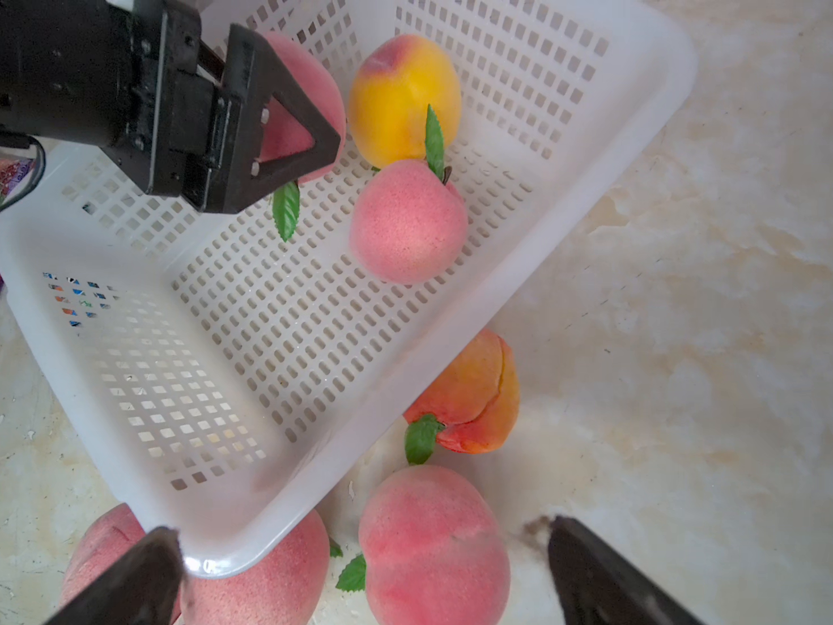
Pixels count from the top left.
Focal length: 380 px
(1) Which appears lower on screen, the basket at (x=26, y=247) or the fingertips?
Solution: The fingertips are lower in the image.
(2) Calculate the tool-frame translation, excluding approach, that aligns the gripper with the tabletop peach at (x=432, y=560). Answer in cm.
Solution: Move 3.1 centimetres right and 8.4 centimetres down.
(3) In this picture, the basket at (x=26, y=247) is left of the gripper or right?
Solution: Left, that's it.
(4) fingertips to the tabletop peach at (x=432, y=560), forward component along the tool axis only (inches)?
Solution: 2.1 inches more.
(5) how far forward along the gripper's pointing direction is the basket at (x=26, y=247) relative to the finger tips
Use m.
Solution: Approx. 0.169 metres.
